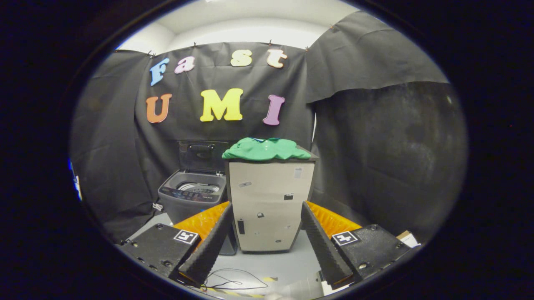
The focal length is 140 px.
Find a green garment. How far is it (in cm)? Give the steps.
Pixel: (266, 149)
Opposite edges: (229, 148), (307, 151)
Size in the image = sqrt((307 - 229)^2 + (151 - 148)^2) = 78 px
Actual size: about 34.3 cm
Distance from the camera = focal length * actual size / size in the image = 140 * 34.3 / 78 = 61.6 cm
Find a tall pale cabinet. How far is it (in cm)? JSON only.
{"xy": [269, 204], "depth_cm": 61.4}
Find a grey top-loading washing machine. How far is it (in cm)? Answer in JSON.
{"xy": [192, 196], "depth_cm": 56.7}
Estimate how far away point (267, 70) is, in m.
0.976
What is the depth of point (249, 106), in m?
1.053
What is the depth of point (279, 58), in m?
0.939
